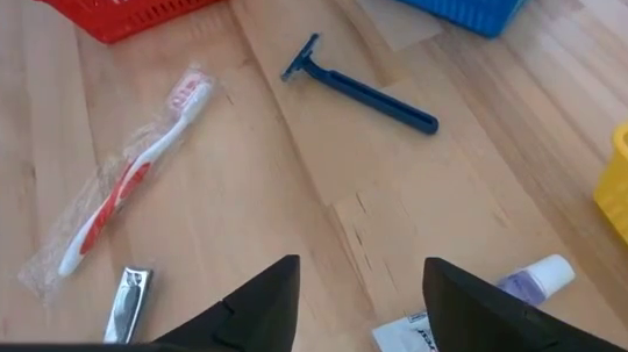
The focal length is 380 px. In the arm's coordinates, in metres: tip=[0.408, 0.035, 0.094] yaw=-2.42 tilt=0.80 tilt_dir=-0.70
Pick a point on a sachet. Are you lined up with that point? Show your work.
Sachet: pixel (407, 350)
Where the gripper would land if it went straight down: (385, 316)
Offset right in the picture ~ 0.010 m
Offset up in the picture ~ -0.017 m
Picture right, in the arm's axes = (cos(yaw), sin(yaw)) = (cos(-2.42), sin(-2.42)) = (-0.751, -0.661)
Picture up, in the arm's axes = (-sin(yaw), cos(yaw)) = (0.661, -0.751)
Move = offset right * picture right + offset up * picture up = 0.010 * (-0.751, -0.661) + (-0.017) * (0.661, -0.751) = (-0.019, 0.006) m
Target = tip + move = (0.408, 0.035) + (-0.019, 0.006) = (0.389, 0.041) m
Length of the move = sqrt((-0.019)**2 + 0.006**2) = 0.01992 m
Lined up (within 0.02 m)? 0.01992 < 0.02, so yes
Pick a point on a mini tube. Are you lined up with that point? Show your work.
Mini tube: pixel (523, 279)
Where the gripper would land if it went straight down: (385, 316)
Offset right in the picture ~ 0.068 m
Offset up in the picture ~ 0.014 m
Picture right, in the arm's axes = (cos(yaw), sin(yaw)) = (cos(-2.42), sin(-2.42)) = (-0.751, -0.661)
Picture up, in the arm's axes = (-sin(yaw), cos(yaw)) = (0.661, -0.751)
Move = offset right * picture right + offset up * picture up = 0.068 * (-0.751, -0.661) + 0.014 * (0.661, -0.751) = (-0.042, -0.055) m
Target = tip + move = (0.408, 0.035) + (-0.042, -0.055) = (0.366, -0.020) m
Length of the move = sqrt((-0.042)**2 + (-0.055)**2) = 0.069 m
Lined up (within 0.02 m)? 0.069 >= 0.02, so no
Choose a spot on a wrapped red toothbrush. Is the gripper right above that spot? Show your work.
Wrapped red toothbrush: pixel (134, 179)
Where the gripper would land if it went straight down: (385, 316)
Offset right in the picture ~ -0.162 m
Offset up in the picture ~ 0.092 m
Picture right, in the arm's axes = (cos(yaw), sin(yaw)) = (cos(-2.42), sin(-2.42)) = (-0.751, -0.661)
Picture up, in the arm's axes = (-sin(yaw), cos(yaw)) = (0.661, -0.751)
Move = offset right * picture right + offset up * picture up = -0.162 * (-0.751, -0.661) + 0.092 * (0.661, -0.751) = (0.182, 0.038) m
Target = tip + move = (0.408, 0.035) + (0.182, 0.038) = (0.590, 0.073) m
Length of the move = sqrt(0.182**2 + 0.038**2) = 0.186 m
Lined up (within 0.02 m)? 0.186 >= 0.02, so no
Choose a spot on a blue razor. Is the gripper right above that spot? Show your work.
Blue razor: pixel (361, 93)
Where the gripper would land if it went straight down: (385, 316)
Offset right in the picture ~ -0.008 m
Offset up in the picture ~ 0.144 m
Picture right, in the arm's axes = (cos(yaw), sin(yaw)) = (cos(-2.42), sin(-2.42)) = (-0.751, -0.661)
Picture up, in the arm's axes = (-sin(yaw), cos(yaw)) = (0.661, -0.751)
Move = offset right * picture right + offset up * picture up = -0.008 * (-0.751, -0.661) + 0.144 * (0.661, -0.751) = (0.101, -0.103) m
Target = tip + move = (0.408, 0.035) + (0.101, -0.103) = (0.509, -0.068) m
Length of the move = sqrt(0.101**2 + (-0.103)**2) = 0.144 m
Lined up (within 0.02 m)? 0.144 >= 0.02, so no
